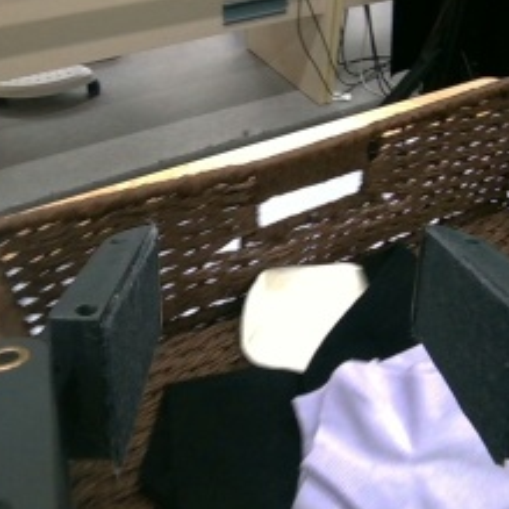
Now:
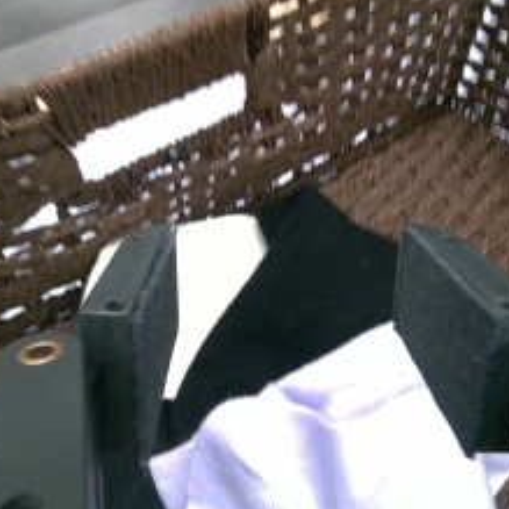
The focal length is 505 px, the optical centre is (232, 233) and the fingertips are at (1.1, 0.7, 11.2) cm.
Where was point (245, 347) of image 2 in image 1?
[354, 341]
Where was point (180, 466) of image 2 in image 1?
[314, 400]
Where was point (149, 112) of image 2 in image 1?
[305, 188]
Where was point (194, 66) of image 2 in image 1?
[335, 163]
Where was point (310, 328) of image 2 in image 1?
[398, 333]
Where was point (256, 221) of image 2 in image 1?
[361, 267]
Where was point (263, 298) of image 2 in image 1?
[367, 312]
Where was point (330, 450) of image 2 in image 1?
[414, 394]
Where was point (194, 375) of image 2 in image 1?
[319, 356]
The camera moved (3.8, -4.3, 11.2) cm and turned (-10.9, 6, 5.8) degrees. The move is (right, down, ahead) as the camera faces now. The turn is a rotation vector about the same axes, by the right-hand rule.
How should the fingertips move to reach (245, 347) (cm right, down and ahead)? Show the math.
Same point in image 1: (354, 341)
Lens distortion: small
With the camera's turn undone = (354, 341) rotated by (10.9, -6, -5.8) degrees = (302, 233)
Shift in y = 233 - 347 = -114 px
Pixels from centre = 233 - 233 = 0 px
Depth = (focal length × move down - pixels from centre × move ahead) / shift = (505 × (-4.3) - 0 × 11.2) / (-114) = (-2171.5 - 0) / (-114) = -2171.5 / (-114) = 19.0 cm
Right of the camera = (x - centre x) × depth / focal length = (245 - 232) × 19.0 / 505 = 0.5 cm
Down from the camera = (y - centre y) × depth / focal length = (347 - 233) × 19.0 / 505 = 4.3 cm
From the fingertips = (right, down, depth) - fingertips = (0.5, 4.3, 19.0) - (1.1, 0.7, 11.2) = (-0.6, 3.6, 7.8) cm
Between the fingers? no
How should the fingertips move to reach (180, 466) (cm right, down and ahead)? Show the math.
Same point in image 1: (314, 400)
Lens distortion: small
With the camera's turn undone = (314, 400) rotated by (10.9, -6, -5.8) degrees = (269, 291)
Shift in y = 291 - 466 = -175 px
Pixels from centre = 291 - 233 = 58 px
Depth = (focal length × move down - pixels from centre × move ahead) / shift = (505 × (-4.3) - 58 × 11.2) / (-175) = (-2171.5 - 649.6) / (-175) = -2821.1 / (-175) = 16.1 cm
Right of the camera = (x - centre x) × depth / focal length = (180 - 232) × 16.1 / 505 = -1.7 cm
Down from the camera = (y - centre y) × depth / focal length = (466 - 233) × 16.1 / 505 = 7.4 cm
From the fingertips = (right, down, depth) - fingertips = (-1.7, 7.4, 16.1) - (1.1, 0.7, 11.2) = (-2.8, 6.7, 4.9) cm
Between the fingers? no
